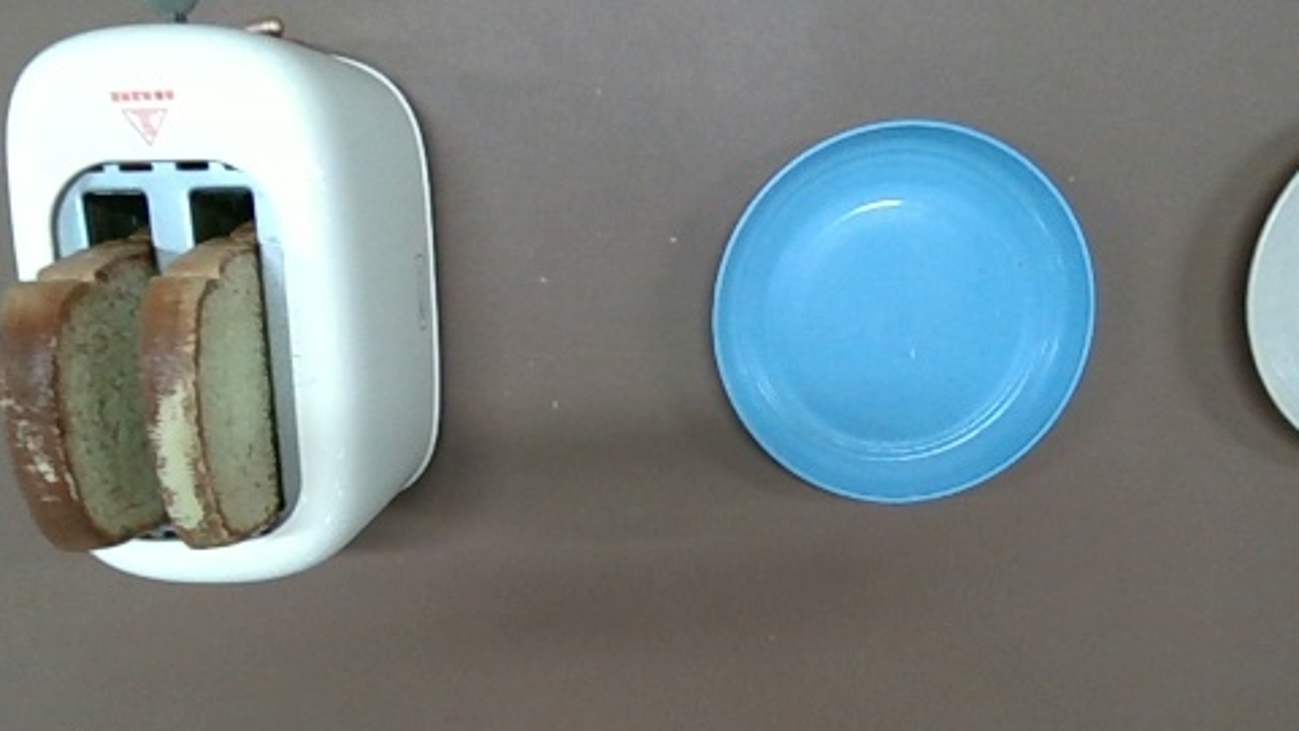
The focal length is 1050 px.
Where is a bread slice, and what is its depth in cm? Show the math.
Location: (69, 323)
Opposite edges: (73, 255), (85, 547)
Span in pixels = sqrt((85 - 73)^2 + (547 - 255)^2) = 292 px
Physical span ≈ 10.3 cm
Depth = focal length * physical span / span in pixels = 1050 * 10.3 / 292 = 37.0 cm
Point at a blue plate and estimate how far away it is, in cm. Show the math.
Location: (905, 285)
Opposite edges: (902, 123), (902, 502)
Span in pixels = 502 - 123 = 379 px
Physical span ≈ 19.7 cm
Depth = focal length * physical span / span in pixels = 1050 * 19.7 / 379 = 54.6 cm
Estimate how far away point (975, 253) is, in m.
0.548
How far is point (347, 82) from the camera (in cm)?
45.1
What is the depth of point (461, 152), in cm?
54.6
